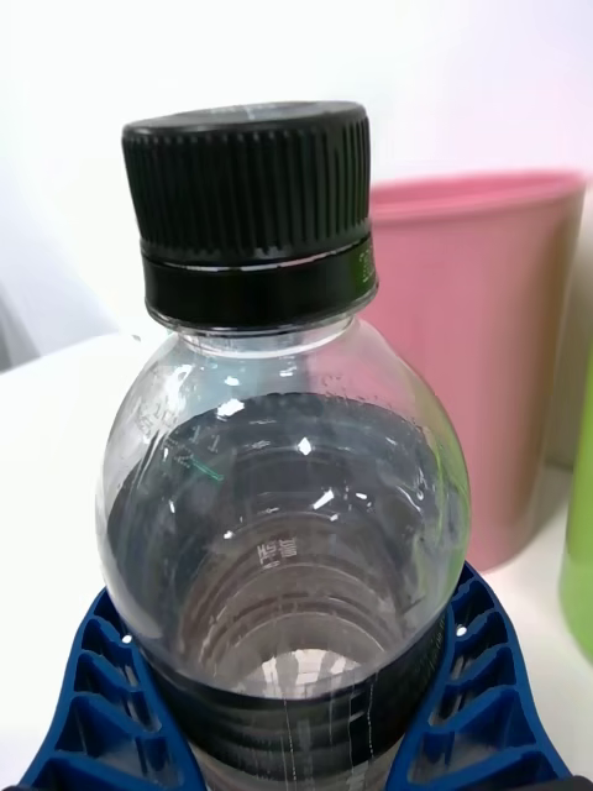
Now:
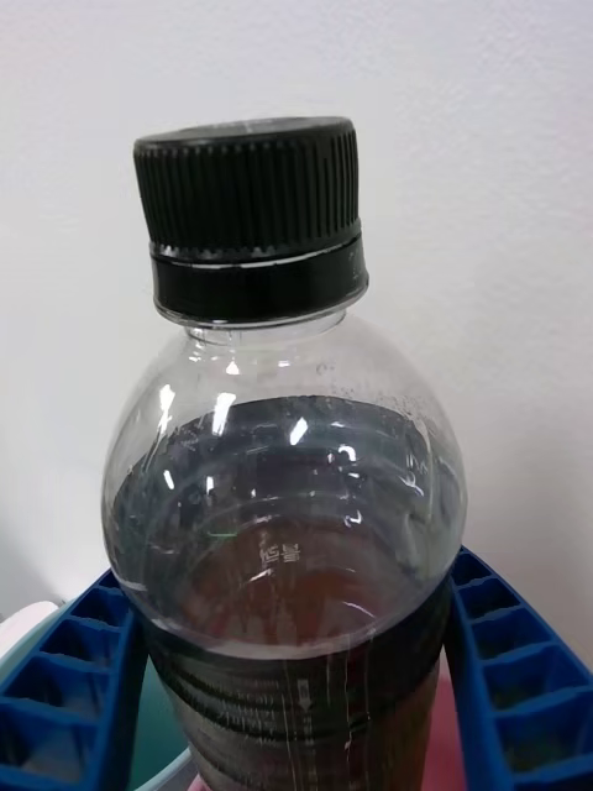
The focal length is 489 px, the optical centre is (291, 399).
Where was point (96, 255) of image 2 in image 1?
out of view
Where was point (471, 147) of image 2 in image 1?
out of view
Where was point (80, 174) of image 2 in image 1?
out of view
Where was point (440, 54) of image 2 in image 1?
out of view
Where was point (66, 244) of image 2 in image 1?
out of view
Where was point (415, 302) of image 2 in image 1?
out of view
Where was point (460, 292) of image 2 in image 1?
out of view
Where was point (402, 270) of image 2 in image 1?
out of view
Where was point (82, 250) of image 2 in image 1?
out of view
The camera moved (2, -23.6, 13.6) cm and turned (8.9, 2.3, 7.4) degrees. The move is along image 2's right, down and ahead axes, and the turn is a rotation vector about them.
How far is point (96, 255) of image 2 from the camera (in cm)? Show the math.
In image 1: out of view, so can't triangulate
Depth by eye ≈ 37.7 cm
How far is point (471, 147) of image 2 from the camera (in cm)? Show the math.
In image 1: out of view, so can't triangulate
Depth by eye ≈ 27.4 cm
